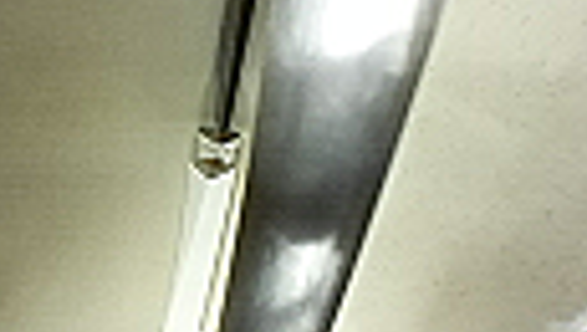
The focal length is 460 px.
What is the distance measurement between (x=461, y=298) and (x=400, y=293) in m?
0.10

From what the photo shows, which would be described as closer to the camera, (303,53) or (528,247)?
(303,53)

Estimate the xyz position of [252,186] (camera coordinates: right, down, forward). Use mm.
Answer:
(-12, 6, 131)

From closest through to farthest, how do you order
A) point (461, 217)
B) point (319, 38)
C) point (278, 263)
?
point (319, 38) < point (278, 263) < point (461, 217)

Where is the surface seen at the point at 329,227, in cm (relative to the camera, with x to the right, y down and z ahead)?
(1.0, 1.8, 13.6)

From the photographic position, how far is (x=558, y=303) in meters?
0.66

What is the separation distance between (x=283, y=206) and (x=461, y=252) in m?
0.65

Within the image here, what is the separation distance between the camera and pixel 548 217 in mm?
639

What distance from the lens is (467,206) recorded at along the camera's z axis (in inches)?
27.54

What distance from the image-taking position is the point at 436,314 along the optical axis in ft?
2.52

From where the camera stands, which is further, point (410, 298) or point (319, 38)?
point (410, 298)

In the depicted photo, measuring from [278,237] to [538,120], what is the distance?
58.9 centimetres

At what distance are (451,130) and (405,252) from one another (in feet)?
0.73

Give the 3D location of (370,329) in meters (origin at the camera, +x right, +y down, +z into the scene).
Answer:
(0.141, 0.303, 0.854)

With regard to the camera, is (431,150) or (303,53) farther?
(431,150)

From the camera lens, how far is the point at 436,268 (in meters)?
0.75

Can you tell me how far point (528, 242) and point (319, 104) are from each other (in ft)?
2.12

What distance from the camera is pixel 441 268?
29.33 inches

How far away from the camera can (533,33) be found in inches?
23.33

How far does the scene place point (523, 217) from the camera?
65.8cm

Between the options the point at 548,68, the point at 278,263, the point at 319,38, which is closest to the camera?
the point at 319,38

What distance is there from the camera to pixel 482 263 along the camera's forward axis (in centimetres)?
70.5
